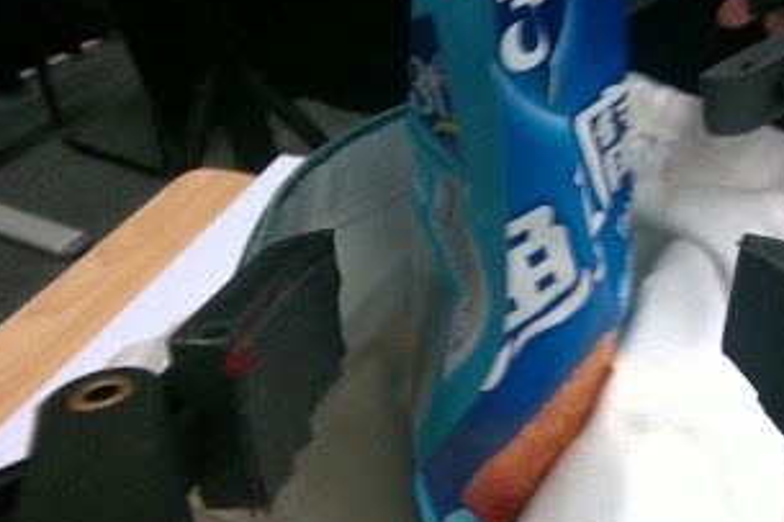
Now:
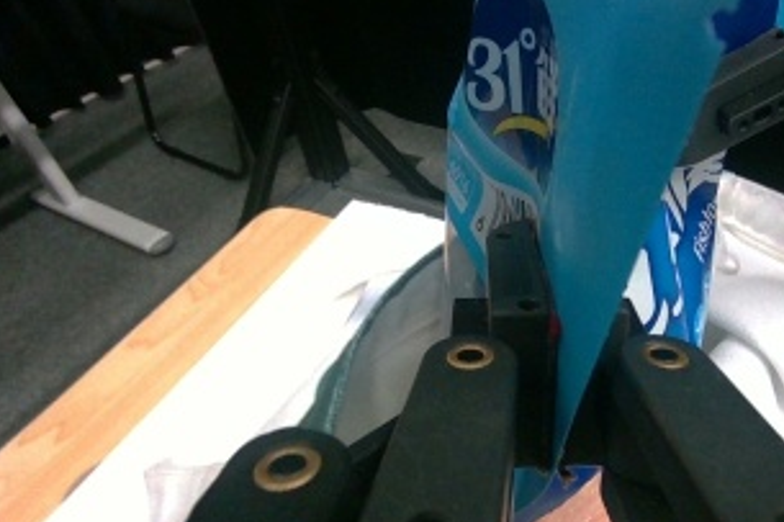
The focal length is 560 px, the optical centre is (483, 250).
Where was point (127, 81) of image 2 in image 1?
[28, 76]
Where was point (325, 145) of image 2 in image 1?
[253, 134]
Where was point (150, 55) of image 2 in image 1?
[55, 49]
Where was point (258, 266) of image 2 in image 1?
[178, 226]
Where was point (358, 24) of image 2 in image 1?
[284, 8]
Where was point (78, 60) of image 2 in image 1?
out of view
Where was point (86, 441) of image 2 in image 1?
out of view
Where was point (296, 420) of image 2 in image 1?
hidden
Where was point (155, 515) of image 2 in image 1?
hidden
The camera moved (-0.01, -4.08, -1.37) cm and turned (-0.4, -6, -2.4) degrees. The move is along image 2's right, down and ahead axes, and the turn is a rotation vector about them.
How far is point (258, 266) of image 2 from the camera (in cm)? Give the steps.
In image 1: (178, 226)
Lens distortion: small
With the camera's turn undone = (178, 226) rotated by (0.4, 6, 2.4) degrees = (251, 212)
Parallax in y = 212 - 266 = -54 px
Pixels from centre = 212 - 250 = -38 px
Depth = (focal length * move down - pixels from centre * move ahead) / parallax = (560 * (-4.08) - (-38) * (-1.37)) / (-54) = (-2284.8 - 52.06) / (-54) = -2336.86 / (-54) = 43.3 cm
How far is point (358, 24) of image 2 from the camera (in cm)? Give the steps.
In image 1: (284, 8)
Lens distortion: small
With the camera's turn undone = (284, 8) rotated by (0.4, 6, 2.4) degrees = (357, 4)
Parallax in y = 4 - 24 = -20 px
Pixels from centre = 4 - 250 = -246 px
Depth = (focal length * move down - pixels from centre * move ahead) / parallax = (560 * (-4.08) - (-246) * (-1.37)) / (-20) = (-2284.8 - 337.02) / (-20) = -2621.82 / (-20) = 131.1 cm
